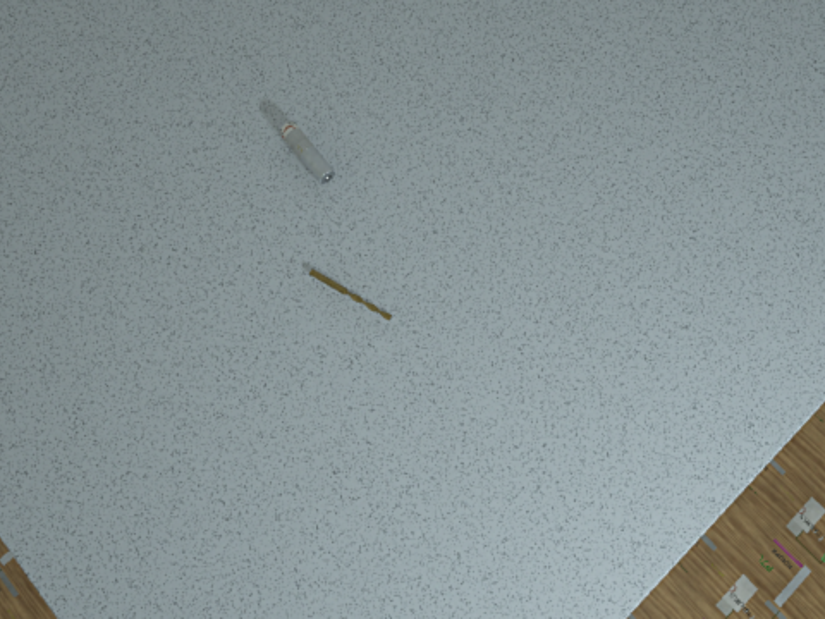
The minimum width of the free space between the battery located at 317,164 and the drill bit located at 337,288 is 3 inches.
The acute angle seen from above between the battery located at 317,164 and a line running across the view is 52°.
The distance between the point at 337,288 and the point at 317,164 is 5 inches.
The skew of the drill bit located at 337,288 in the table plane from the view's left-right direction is 30°.
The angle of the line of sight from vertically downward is 14°.
